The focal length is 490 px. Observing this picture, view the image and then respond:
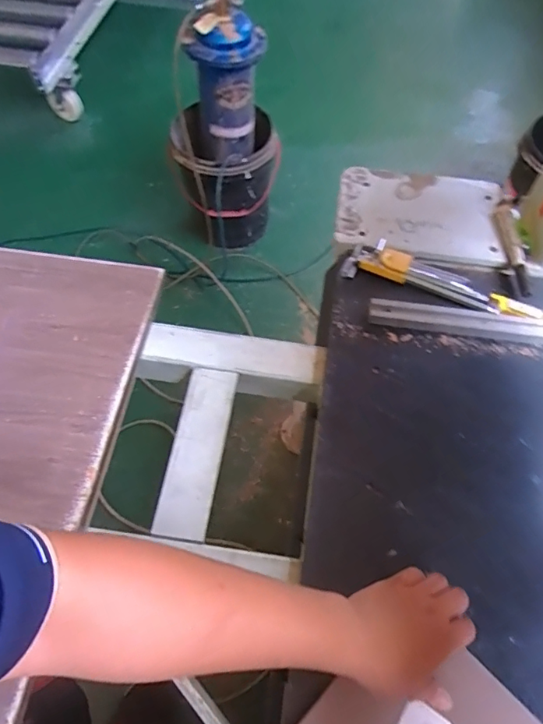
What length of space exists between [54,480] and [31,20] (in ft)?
7.983

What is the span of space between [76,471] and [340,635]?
33.5 centimetres

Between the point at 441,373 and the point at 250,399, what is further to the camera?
the point at 250,399

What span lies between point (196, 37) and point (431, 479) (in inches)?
52.37

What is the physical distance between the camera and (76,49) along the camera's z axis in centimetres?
235.3

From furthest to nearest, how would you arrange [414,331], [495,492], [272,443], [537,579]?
[272,443] → [414,331] → [495,492] → [537,579]

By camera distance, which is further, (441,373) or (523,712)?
(441,373)

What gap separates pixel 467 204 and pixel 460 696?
65.6 cm

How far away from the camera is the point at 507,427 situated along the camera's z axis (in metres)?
0.567

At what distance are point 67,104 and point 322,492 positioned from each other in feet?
7.342

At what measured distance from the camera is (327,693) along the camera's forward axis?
42.3 centimetres

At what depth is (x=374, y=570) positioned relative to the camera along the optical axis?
0.486 m

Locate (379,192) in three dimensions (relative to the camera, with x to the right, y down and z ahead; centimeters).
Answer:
(16.9, -26.2, 76.9)

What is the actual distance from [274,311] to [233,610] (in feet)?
4.641

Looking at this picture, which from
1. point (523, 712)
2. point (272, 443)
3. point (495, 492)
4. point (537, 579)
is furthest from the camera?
point (272, 443)

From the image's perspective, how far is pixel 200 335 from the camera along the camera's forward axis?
675 mm

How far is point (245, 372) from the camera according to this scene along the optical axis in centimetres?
64.4

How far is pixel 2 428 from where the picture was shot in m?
0.561

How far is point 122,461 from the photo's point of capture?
4.892ft

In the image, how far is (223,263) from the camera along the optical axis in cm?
169.8

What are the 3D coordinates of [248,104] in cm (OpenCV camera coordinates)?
(-6.6, -76.5, 149.9)

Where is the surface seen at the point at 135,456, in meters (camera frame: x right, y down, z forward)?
(-0.415, 0.290, 1.495)

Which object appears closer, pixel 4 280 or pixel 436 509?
pixel 436 509
